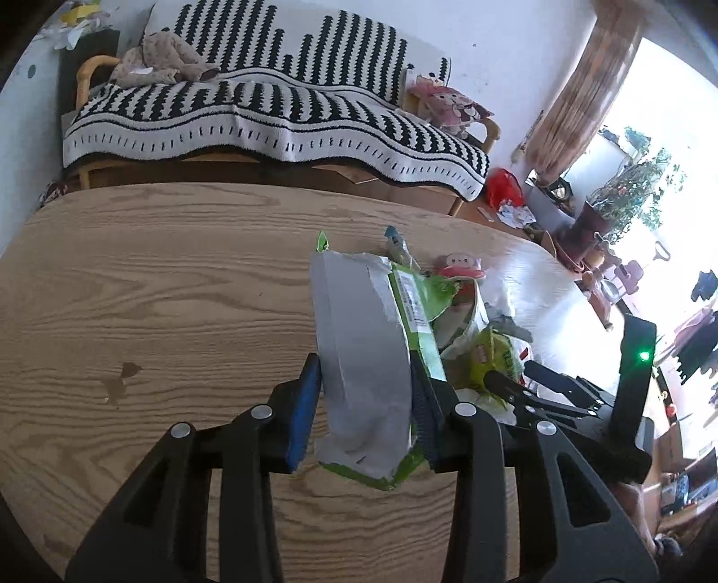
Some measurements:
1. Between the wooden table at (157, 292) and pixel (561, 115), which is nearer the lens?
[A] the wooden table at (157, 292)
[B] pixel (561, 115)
[A]
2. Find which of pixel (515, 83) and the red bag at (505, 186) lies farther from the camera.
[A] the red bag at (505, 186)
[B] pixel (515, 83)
[A]
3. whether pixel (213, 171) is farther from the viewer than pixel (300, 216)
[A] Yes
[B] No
[A]
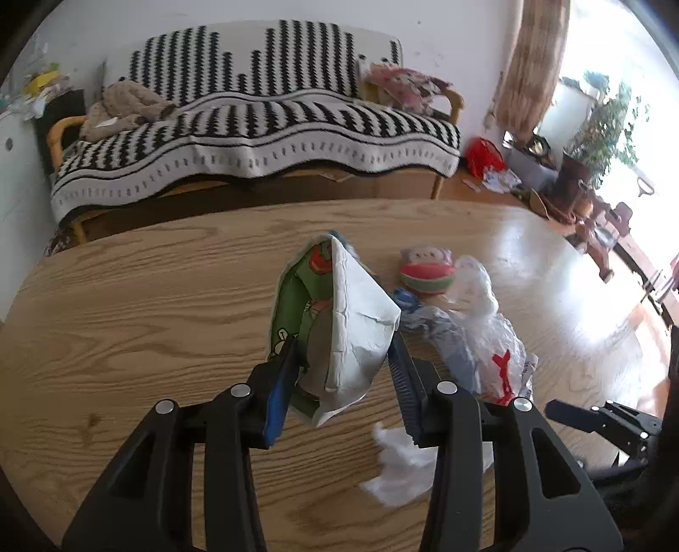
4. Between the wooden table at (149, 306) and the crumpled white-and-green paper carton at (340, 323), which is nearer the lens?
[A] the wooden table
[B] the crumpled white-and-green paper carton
[B]
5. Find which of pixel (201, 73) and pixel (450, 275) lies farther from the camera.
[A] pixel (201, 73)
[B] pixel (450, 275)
[A]
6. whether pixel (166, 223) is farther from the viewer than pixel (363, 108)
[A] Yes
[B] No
[B]
